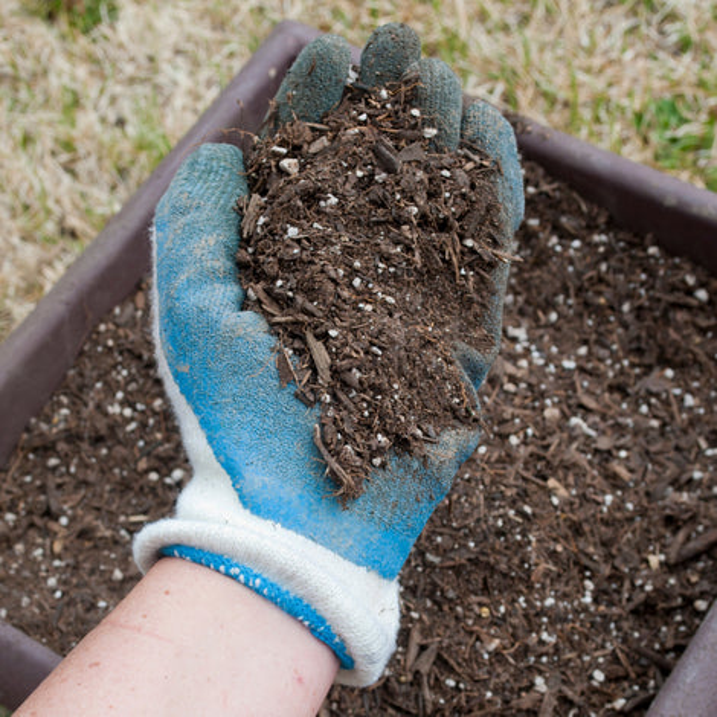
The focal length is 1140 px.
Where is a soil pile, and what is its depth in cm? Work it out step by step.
Pixel: (371, 273)
Opposite edges: (356, 87), (362, 490)
Span in pixels = sqrt((362 - 356)^2 + (490 - 87)^2) = 403 px
Physical span: about 12.5 cm
Distance = focal length * physical span / span in pixels = 1140 * 12.5 / 403 = 35.4 cm
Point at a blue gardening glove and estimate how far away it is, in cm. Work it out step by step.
Pixel: (263, 418)
Opposite edges: (322, 38), (340, 679)
Span in pixels = sqrt((340 - 322)^2 + (679 - 38)^2) = 641 px
Physical span: about 19.1 cm
Distance = focal length * physical span / span in pixels = 1140 * 19.1 / 641 = 34.0 cm
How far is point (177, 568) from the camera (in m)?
0.328
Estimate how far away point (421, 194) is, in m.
0.358
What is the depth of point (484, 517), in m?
0.429
